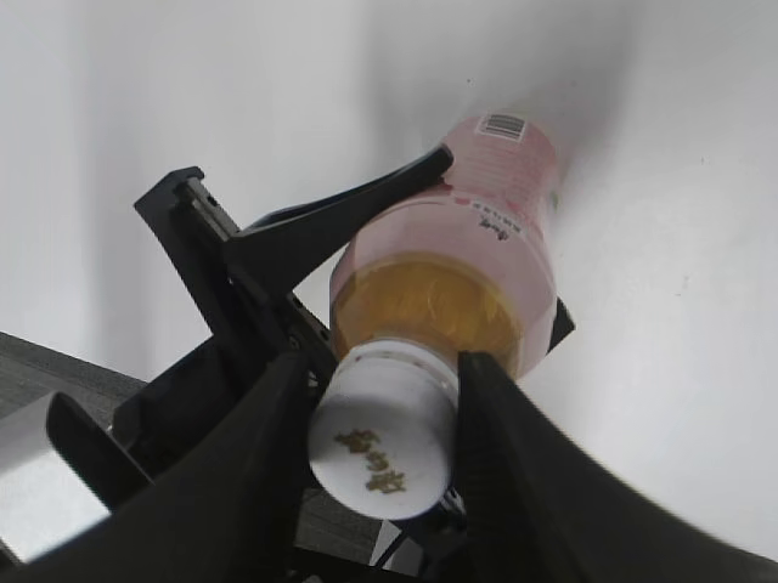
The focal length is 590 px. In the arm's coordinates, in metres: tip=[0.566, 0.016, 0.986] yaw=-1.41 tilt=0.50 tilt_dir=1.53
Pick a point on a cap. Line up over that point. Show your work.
Cap: pixel (379, 439)
Spot straight below the gripper: (386, 394)
Offset right in the picture ~ 0.005 m
Offset up in the picture ~ -0.002 m
Picture right, in the arm's axes = (cos(yaw), sin(yaw)) = (cos(-1.41), sin(-1.41)) = (0.160, -0.987)
Picture up, in the arm's axes = (-sin(yaw), cos(yaw)) = (0.987, 0.160)
Move = offset right * picture right + offset up * picture up = 0.005 * (0.160, -0.987) + (-0.002) * (0.987, 0.160) = (-0.001, -0.005) m
New position = tip + move = (0.566, 0.016) + (-0.001, -0.005) = (0.565, 0.011) m
Distance to move = sqrt((-0.001)**2 + (-0.005)**2) = 0.005 m
Lined up already (within 0.02 m)? 0.005 < 0.02, so yes
